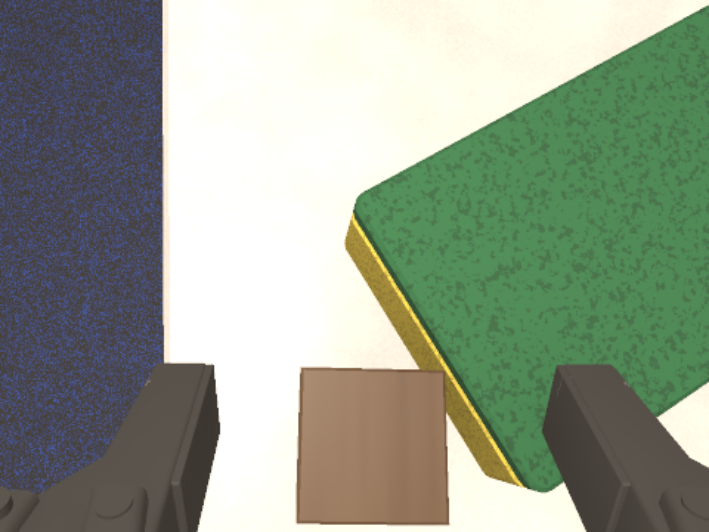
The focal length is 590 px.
the sponge at column 598, row 237/the surface at column 28, row 9 closer to camera	the sponge at column 598, row 237
the cube at column 372, row 447 range from camera	11 cm
camera range to the surface at column 641, row 25	17 cm
